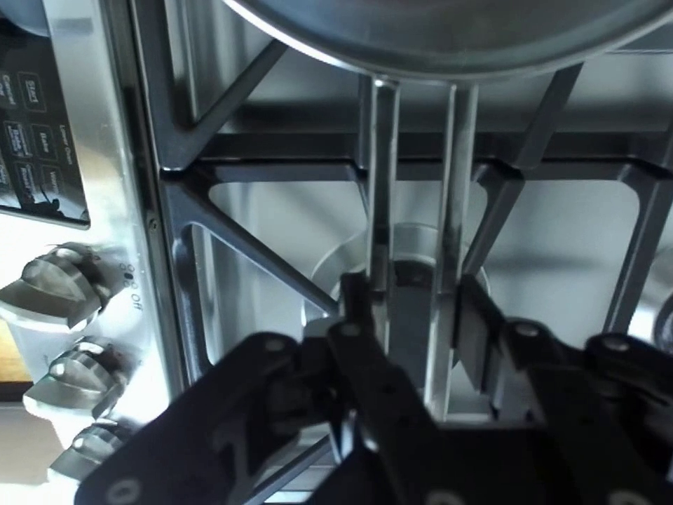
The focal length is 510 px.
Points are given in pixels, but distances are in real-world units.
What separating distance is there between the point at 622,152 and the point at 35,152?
318 mm

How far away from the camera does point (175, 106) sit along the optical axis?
0.786 ft

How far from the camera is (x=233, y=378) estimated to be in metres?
0.106

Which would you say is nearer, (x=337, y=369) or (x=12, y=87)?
(x=337, y=369)

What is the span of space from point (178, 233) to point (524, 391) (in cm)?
20.3

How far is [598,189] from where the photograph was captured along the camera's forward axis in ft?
1.079

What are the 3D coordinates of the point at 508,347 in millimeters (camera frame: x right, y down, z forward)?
(40, 22, 123)

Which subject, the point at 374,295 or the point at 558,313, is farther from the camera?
the point at 558,313

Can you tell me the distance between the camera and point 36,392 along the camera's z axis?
1.041 feet

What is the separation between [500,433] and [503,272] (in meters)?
0.285

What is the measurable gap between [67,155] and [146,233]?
0.059m

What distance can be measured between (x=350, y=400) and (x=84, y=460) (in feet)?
1.084

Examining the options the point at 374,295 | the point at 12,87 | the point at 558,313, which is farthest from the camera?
the point at 558,313

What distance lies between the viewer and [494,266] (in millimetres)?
364

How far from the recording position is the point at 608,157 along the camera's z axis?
0.923ft

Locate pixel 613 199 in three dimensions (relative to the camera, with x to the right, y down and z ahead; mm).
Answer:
(173, -33, 332)

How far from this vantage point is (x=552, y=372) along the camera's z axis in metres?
0.105

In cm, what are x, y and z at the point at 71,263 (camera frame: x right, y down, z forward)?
(-15.3, 0.6, 29.0)

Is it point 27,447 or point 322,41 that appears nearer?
point 322,41

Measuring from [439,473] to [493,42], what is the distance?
0.116 meters

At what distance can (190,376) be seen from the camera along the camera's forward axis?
1.037ft

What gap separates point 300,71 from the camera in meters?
0.329

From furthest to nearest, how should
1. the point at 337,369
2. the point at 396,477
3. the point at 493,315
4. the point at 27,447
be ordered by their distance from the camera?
the point at 27,447 → the point at 493,315 → the point at 337,369 → the point at 396,477
